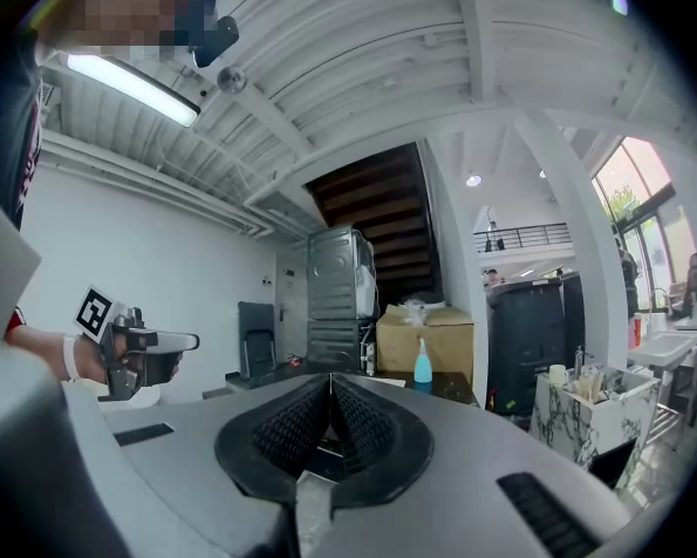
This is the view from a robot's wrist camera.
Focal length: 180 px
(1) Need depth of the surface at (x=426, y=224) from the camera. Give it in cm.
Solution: approx. 207.2 cm
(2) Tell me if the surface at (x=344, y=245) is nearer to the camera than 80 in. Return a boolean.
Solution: true
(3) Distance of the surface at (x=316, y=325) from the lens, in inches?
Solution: approx. 58.9 in
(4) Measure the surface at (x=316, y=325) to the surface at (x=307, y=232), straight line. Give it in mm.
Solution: approx. 1794 mm
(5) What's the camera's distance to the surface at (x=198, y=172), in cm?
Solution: approx. 152.8 cm
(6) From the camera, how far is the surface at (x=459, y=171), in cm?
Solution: approx. 374.6 cm
